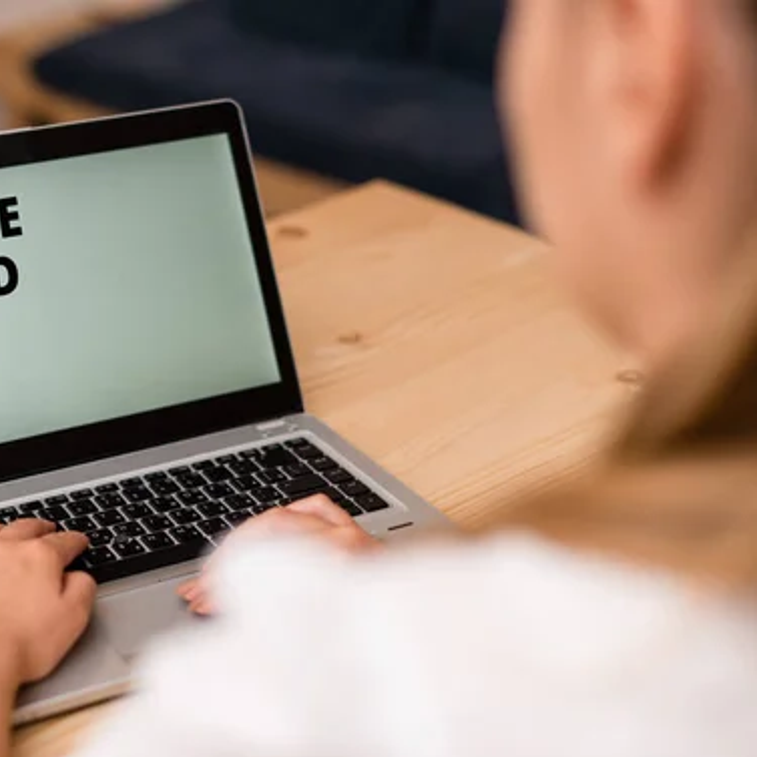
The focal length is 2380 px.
Prompt: depth from camera for the laptop screen at pixel 31,300
(Unit: m) Answer in a sentence.
Response: Looking through the camera, the laptop screen at pixel 31,300 is about 1.5 meters away.

Prompt: how far away is the laptop keyboard at pixel 161,511 from the black screen bezel at pixel 51,442
(Unit: m) Reply in plain English.
Response: Straight-line distance, the black screen bezel at pixel 51,442 to the laptop keyboard at pixel 161,511: 0.1 meters.

Prompt: I'm trying to tell which is farther from the camera, the spot at pixel 488,260 or the black keyboard key at pixel 151,561. Answer in a sentence.
Response: Looking at the spot at pixel 488,260 and the black keyboard key at pixel 151,561, the one further back is the spot at pixel 488,260.

Prompt: Looking at this photo, what's the depth of the laptop keyboard at pixel 161,511? (Unit: m) Answer in a sentence.
Response: Relative to the camera, the laptop keyboard at pixel 161,511 sits at a depth of 1.4 meters.

Prompt: Quick one: how much further out is the laptop at pixel 53,360 than the spot at pixel 480,657? (Unit: m) Answer in a sentence.
Response: The front-to-back separation from the spot at pixel 480,657 back to the laptop at pixel 53,360 is 0.6 meters.

Prompt: Determine whether the black screen bezel at pixel 51,442 is positioned at a distance of less than 2 meters from the camera.
Response: Yes.

Prompt: Guess how far the spot at pixel 129,304 is from the lens. (Unit: m) Answer in a sentence.
Response: Seen from the camera, the spot at pixel 129,304 lies at a depth of 1.5 meters.

Prompt: How far back from the lens is the spot at pixel 442,334? (Unit: m) Answer in a sentence.
Response: Measured from the camera, the spot at pixel 442,334 is 1.7 meters away.

